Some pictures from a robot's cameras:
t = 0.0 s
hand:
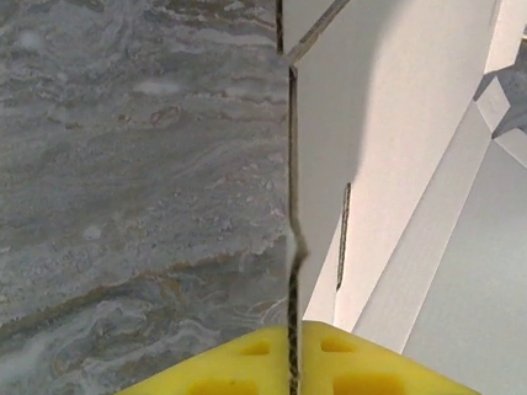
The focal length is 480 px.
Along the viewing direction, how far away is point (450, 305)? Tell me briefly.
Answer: That's 27.4 cm.
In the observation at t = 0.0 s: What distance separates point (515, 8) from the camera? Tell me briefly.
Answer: 26.7 cm or so.
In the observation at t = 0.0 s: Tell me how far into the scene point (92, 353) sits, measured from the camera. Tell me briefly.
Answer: That's 27.7 cm.
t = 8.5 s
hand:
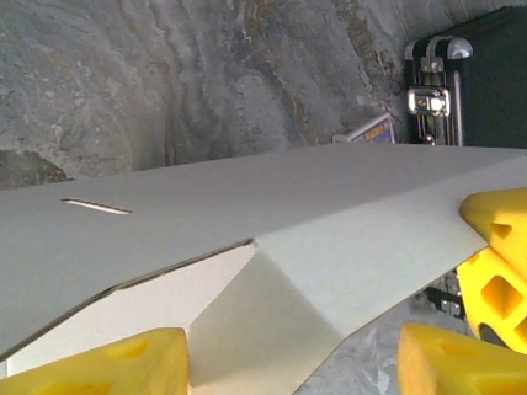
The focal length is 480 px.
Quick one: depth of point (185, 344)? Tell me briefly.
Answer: 9.5 cm or so.
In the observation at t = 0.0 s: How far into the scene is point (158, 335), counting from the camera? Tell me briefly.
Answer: Maybe 28.0 cm.
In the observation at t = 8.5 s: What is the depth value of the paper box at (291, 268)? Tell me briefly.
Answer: 10.4 cm or so.
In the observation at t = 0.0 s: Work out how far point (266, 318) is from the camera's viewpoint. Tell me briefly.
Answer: Maybe 28.4 cm.
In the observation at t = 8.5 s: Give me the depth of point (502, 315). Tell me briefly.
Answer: I'd estimate 14.3 cm.
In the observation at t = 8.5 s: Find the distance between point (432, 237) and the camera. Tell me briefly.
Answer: Approximately 13.3 cm.
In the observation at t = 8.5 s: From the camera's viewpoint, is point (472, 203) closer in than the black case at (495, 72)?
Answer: Yes
